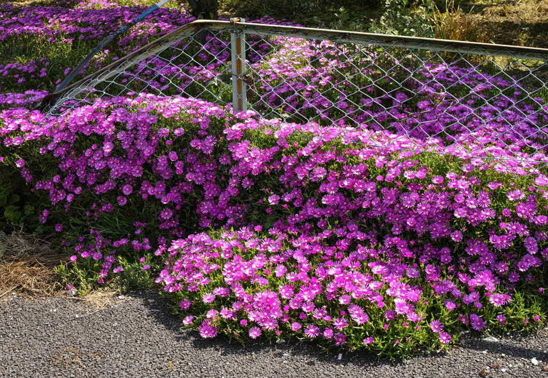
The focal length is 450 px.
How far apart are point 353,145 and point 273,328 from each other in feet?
4.77

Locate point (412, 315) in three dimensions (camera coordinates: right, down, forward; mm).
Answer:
(746, 677, 2418)

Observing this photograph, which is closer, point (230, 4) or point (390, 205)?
point (390, 205)

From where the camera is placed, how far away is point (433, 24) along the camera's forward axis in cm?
645

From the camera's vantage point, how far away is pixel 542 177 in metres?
2.86

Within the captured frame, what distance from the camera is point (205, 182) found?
336 centimetres

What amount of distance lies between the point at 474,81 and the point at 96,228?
4010 millimetres

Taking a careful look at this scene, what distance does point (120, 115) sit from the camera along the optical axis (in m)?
3.59

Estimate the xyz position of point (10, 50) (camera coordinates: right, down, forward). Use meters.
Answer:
(-3.96, -2.09, 6.79)

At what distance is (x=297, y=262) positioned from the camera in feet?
9.36

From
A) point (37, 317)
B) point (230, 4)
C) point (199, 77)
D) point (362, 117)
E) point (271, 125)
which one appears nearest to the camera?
point (37, 317)

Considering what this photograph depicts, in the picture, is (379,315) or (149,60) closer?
(379,315)

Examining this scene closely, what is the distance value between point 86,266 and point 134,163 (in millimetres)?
834

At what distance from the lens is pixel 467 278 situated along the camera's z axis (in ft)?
8.68

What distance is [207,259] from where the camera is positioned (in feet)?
9.49

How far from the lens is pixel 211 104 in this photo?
3.73m

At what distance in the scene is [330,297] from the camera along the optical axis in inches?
100

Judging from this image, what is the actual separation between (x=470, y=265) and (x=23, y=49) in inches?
267

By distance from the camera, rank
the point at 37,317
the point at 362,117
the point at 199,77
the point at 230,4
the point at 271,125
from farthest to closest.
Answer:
the point at 230,4 > the point at 199,77 > the point at 362,117 > the point at 271,125 > the point at 37,317

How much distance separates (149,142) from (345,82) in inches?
89.0

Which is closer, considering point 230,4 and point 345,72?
point 345,72

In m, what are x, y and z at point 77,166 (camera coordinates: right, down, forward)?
(-1.55, -0.18, 3.55)

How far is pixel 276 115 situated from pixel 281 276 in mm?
2067
